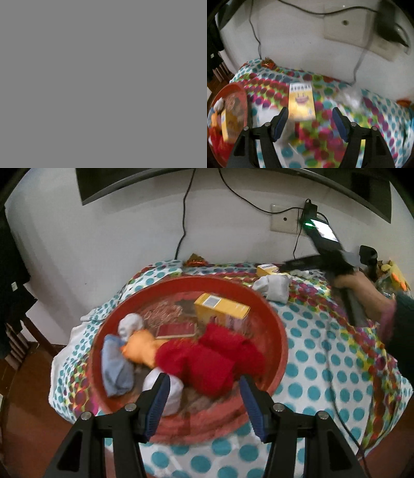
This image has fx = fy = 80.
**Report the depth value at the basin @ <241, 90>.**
About 6.6 in.

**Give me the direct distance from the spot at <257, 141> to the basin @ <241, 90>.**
Around 5.7 in.

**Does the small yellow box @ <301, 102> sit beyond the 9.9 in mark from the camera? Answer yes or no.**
No

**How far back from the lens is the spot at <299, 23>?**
5.6 in or so.

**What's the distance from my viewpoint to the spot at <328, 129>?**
The spot at <328, 129> sits about 5.6 in away.

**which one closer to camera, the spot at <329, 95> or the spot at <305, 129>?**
Looks like the spot at <305, 129>.

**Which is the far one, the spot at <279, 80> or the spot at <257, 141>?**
The spot at <279, 80> is more distant.

